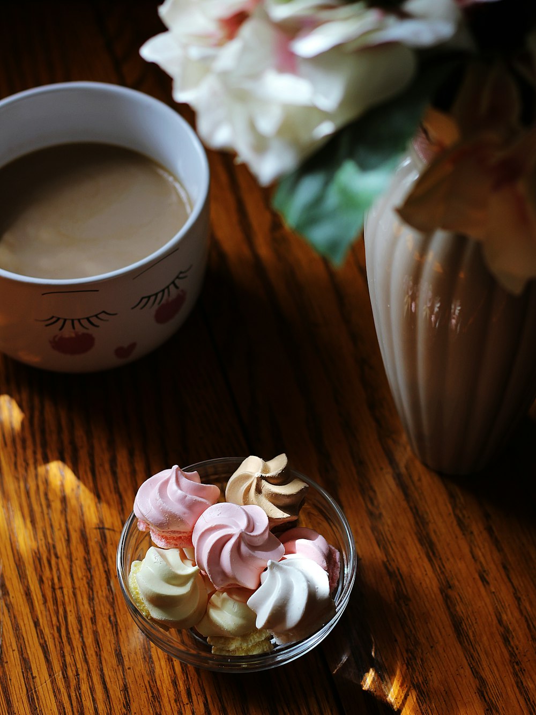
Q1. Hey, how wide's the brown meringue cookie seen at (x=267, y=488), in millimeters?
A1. 32 mm

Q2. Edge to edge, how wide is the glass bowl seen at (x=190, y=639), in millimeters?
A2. 99 mm

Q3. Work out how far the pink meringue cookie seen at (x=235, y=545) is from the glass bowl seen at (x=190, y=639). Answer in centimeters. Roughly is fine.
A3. 5 cm

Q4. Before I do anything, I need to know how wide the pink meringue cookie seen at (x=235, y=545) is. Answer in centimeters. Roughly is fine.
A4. 4 cm

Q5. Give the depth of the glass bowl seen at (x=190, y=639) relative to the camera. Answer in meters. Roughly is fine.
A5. 0.48 m

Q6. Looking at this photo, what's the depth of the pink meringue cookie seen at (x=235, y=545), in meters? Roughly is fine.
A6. 0.46 m

